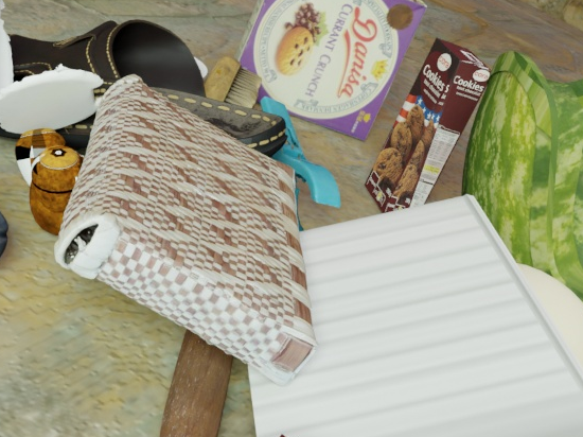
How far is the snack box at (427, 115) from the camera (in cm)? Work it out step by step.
Edges: (465, 47), (383, 211)
True size ≈ 15.0 cm
Apparent size = √((465 − 383)² + (211 − 47)²) = 183 px
Focal length ≈ 970 px
Depth = focal length × true size / apparent size = 970 × 15.0 / 183 = 79.5 cm
